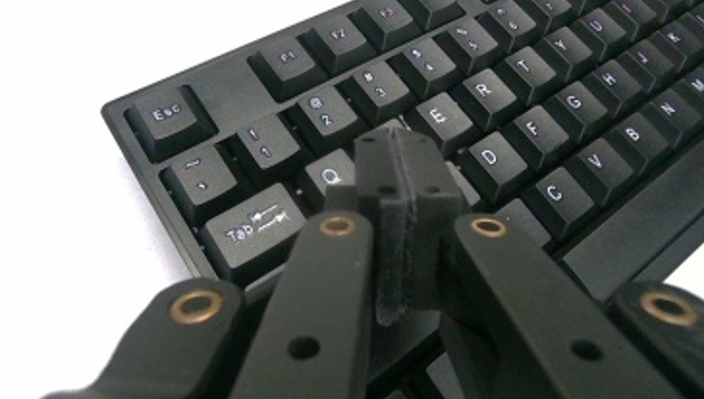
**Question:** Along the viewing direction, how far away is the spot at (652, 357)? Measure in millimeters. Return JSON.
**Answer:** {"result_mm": 55}

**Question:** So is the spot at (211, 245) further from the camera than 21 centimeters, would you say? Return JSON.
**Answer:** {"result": false}

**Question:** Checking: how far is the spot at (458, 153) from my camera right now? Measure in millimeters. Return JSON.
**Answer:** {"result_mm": 123}

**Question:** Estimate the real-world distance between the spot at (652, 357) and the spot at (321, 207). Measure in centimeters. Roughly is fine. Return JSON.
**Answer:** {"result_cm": 7}

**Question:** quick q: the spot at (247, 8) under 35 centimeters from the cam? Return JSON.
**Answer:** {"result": true}

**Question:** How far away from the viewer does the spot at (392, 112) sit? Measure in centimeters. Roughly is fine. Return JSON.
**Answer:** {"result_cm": 12}

